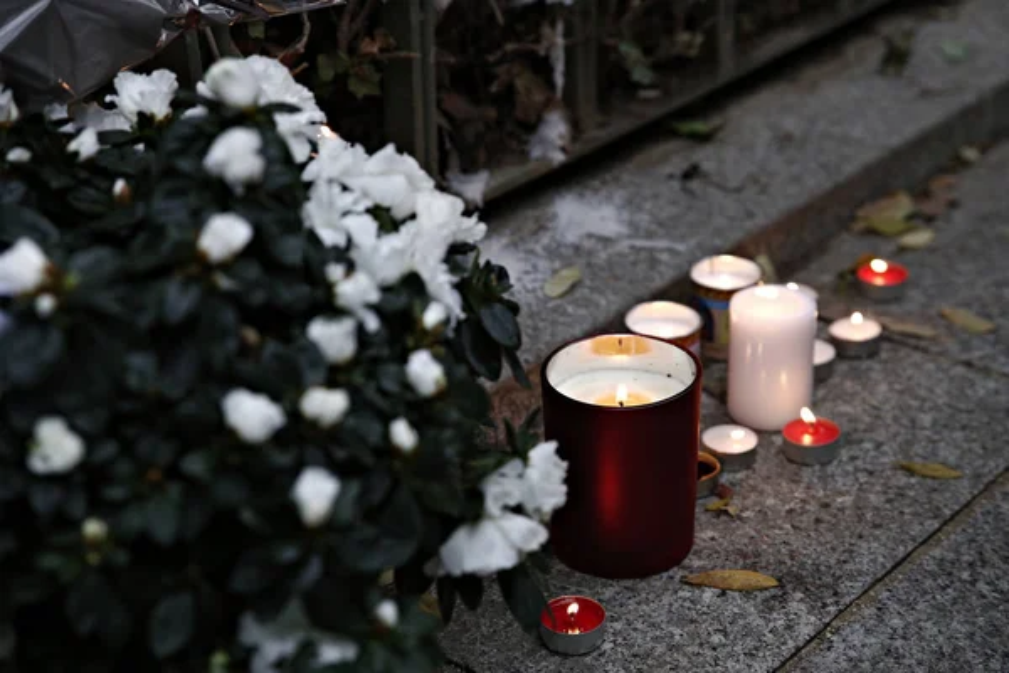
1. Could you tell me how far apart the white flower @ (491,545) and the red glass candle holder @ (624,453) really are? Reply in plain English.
The distance separating the white flower @ (491,545) and the red glass candle holder @ (624,453) is roughly 20.0 centimetres.
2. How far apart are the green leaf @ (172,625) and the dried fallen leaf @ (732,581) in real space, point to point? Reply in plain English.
The dried fallen leaf @ (732,581) lies at a distance from the green leaf @ (172,625) of about 43.0 centimetres.
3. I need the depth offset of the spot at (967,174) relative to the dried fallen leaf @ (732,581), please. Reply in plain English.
Seen from the camera, the spot at (967,174) lies further off than the dried fallen leaf @ (732,581) by about 60.0 centimetres.
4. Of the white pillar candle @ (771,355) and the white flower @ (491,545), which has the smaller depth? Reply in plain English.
Of the white pillar candle @ (771,355) and the white flower @ (491,545), the camera is closer to the white flower.
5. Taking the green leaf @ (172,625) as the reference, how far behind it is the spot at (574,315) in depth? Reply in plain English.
The spot at (574,315) sits deeper in the scene than the green leaf @ (172,625), by 50.4 centimetres.
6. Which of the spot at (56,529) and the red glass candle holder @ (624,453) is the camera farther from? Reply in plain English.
In this photo, of the spot at (56,529) and the red glass candle holder @ (624,453), the more distant one is the red glass candle holder @ (624,453).
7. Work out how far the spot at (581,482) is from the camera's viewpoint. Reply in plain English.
The spot at (581,482) is at a depth of 119.8 centimetres.
